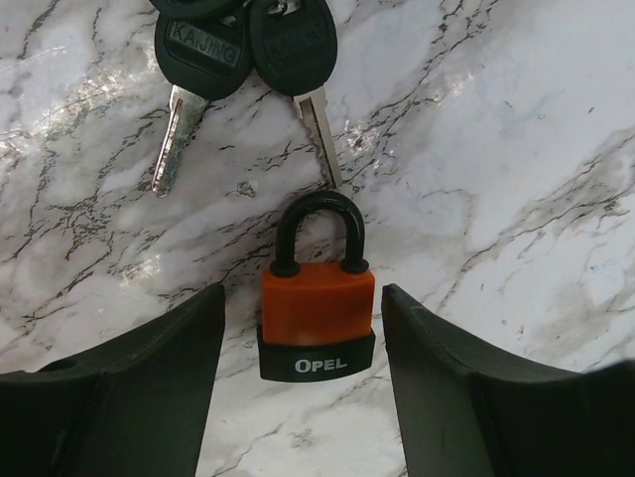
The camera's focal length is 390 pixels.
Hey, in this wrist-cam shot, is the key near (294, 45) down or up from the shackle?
up
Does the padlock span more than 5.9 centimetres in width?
no
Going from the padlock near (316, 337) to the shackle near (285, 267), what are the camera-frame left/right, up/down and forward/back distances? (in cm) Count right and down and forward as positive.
-1.1, -2.6, -0.3
